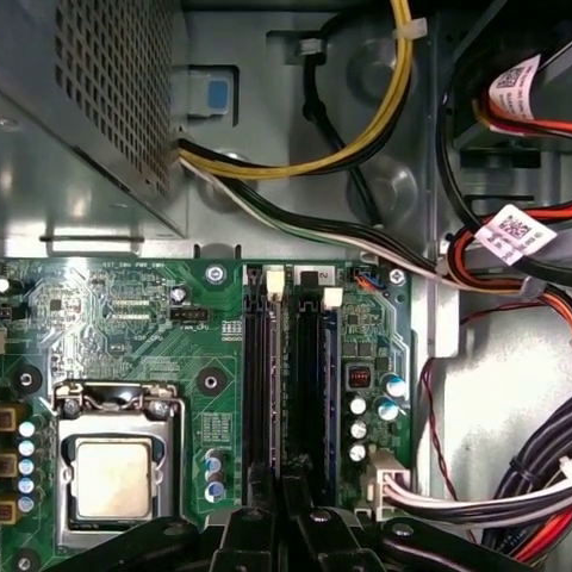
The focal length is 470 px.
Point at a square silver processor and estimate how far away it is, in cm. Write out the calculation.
Position in the image: (112, 487)
Edge pixels: (112, 439), (112, 520)
Size in the image = 520 - 439 = 81 px
True size ≈ 3.2 cm
Distance from the camera = focal length × true size / size in the image = 470 × 3.2 / 81 = 18.6 cm
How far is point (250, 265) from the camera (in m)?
0.189
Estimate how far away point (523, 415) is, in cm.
20.6
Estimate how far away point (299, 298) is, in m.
0.177
